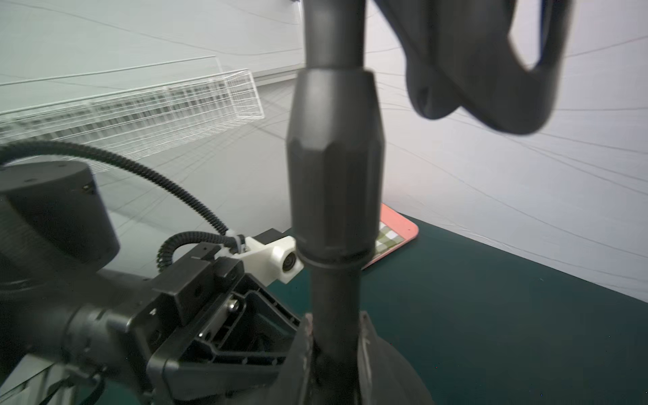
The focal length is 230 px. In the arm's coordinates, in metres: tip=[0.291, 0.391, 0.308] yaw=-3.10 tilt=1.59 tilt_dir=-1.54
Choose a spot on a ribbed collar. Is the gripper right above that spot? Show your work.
Ribbed collar: at (334, 168)
Spot straight below the gripper: below the picture
Gap right in the picture ≈ 0.011 m
Gap up in the picture ≈ -0.012 m, ignoring height (the point only appears above the landing spot because of the viewpoint)
Picture right, in the arm's axes = (cos(yaw), sin(yaw)) = (cos(-3.10), sin(-3.10)) = (-0.999, -0.042)
Picture up, in the arm's axes = (-sin(yaw), cos(yaw)) = (0.042, -0.999)
Move = gap right · picture right + gap up · picture up = 0.011 · (-0.999, -0.042) + (-0.012) · (0.042, -0.999) = (-0.011, 0.012) m
Target = tip + move = (0.291, 0.391) + (-0.011, 0.012) = (0.280, 0.403) m
Distance to move = √((-0.011)² + 0.012²) = 0.016 m
Lined up (within 0.02 m)? 0.016 < 0.02, so yes
